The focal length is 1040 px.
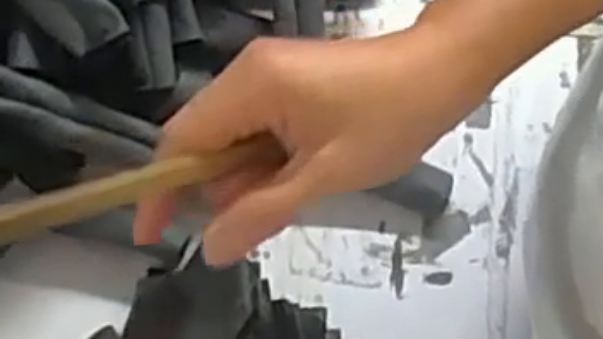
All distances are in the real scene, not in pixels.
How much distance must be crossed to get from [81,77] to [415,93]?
0.308 meters

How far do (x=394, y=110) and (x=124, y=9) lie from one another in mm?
275

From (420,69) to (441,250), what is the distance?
11.42 inches

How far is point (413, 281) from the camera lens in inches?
26.60

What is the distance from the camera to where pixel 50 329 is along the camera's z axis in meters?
0.666

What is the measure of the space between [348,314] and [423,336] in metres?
0.050

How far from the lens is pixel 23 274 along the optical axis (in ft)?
2.188

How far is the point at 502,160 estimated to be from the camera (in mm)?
691

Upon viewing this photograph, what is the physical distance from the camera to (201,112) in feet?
1.321

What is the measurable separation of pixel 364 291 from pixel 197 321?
0.361 ft

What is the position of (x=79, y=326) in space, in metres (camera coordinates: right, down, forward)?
(-0.141, 0.099, 0.669)

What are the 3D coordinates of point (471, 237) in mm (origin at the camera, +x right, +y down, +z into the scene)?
(112, 44, 684)

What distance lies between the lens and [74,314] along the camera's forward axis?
0.670 m

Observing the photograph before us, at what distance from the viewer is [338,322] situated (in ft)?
2.177

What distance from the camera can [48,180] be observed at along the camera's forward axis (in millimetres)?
677

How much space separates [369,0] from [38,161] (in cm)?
25.5

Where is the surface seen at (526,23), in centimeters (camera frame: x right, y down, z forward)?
(9.3, -6.0, 42.3)

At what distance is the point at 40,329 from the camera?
66.5 cm
